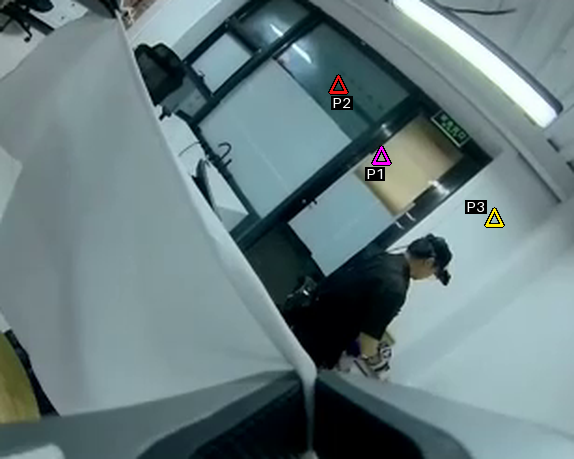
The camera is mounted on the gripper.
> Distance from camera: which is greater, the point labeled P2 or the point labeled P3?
That's the point labeled P2.
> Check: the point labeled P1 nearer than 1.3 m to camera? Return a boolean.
false
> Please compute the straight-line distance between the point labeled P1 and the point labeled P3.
The distance is about 1.13 m.
